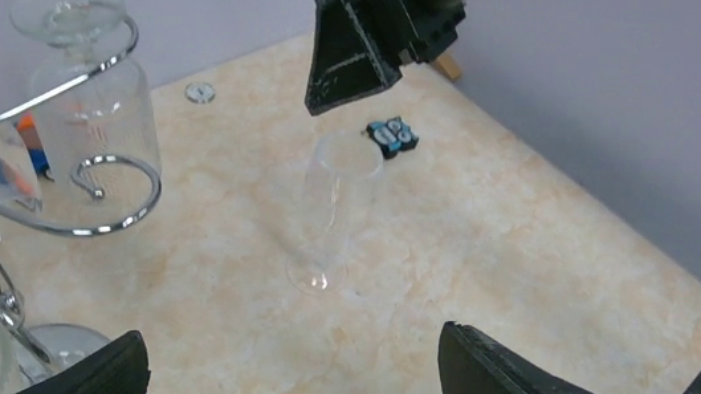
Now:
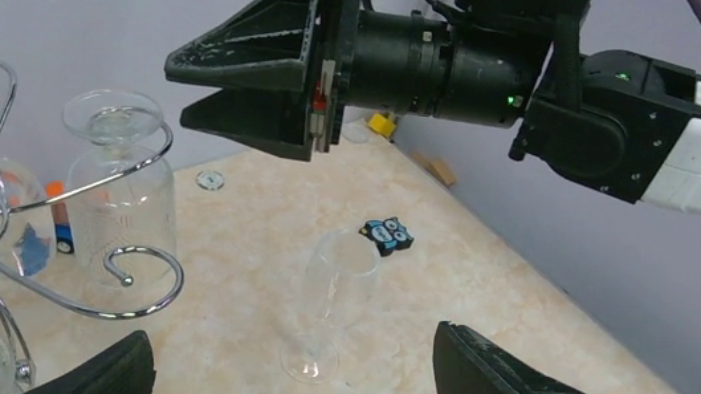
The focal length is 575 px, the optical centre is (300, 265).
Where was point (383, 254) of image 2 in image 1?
[387, 156]
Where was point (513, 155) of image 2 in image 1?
moved
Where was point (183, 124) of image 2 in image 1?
moved
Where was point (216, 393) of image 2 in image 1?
[224, 311]
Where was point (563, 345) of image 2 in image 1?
[579, 238]
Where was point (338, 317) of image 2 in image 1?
[344, 226]
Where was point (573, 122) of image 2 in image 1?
moved
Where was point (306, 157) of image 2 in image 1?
moved
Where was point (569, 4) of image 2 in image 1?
moved
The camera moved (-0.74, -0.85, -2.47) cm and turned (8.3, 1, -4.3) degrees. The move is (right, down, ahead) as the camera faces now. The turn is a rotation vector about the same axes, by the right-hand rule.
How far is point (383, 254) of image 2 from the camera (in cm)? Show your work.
Same point in image 1: (387, 156)
Lens distortion: small
With the camera's turn undone = (387, 156) rotated by (-8.3, -1, 4.3) degrees = (380, 247)
Disparity in y = 247 − 254 = -7 px, too small to triangulate
Depth ≈ 79.5 cm
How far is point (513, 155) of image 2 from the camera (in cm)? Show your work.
Same point in image 1: it moved, so can't triangulate
Depth ≈ 32.4 cm
